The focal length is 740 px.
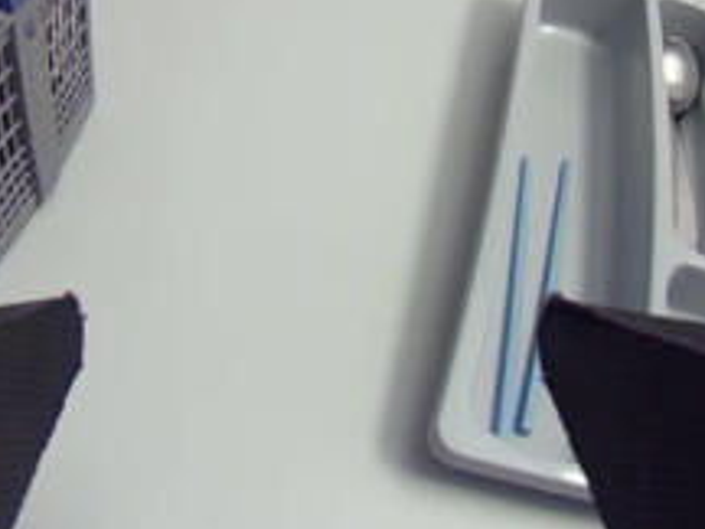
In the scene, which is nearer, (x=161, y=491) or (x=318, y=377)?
(x=161, y=491)

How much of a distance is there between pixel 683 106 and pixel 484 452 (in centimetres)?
30.9

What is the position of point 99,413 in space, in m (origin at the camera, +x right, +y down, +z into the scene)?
(-0.101, 0.063, 0.287)

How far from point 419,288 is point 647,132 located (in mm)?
156

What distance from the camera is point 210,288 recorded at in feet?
1.092

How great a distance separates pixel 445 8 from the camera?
495mm

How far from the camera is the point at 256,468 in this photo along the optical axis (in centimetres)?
28.8

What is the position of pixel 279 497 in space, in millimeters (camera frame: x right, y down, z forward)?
(-28, 93, 282)

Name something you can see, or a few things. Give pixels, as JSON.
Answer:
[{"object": "tray", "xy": [484, 416]}]

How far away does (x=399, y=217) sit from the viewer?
37.6 cm

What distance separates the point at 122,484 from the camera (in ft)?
0.893

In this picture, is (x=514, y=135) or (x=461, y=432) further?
(x=514, y=135)

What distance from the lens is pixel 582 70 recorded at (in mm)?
480

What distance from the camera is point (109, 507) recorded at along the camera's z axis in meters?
0.266

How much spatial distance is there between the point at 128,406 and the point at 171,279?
6.6cm

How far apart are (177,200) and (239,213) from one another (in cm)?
3.1

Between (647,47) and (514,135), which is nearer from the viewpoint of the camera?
(514,135)

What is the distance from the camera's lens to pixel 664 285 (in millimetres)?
321
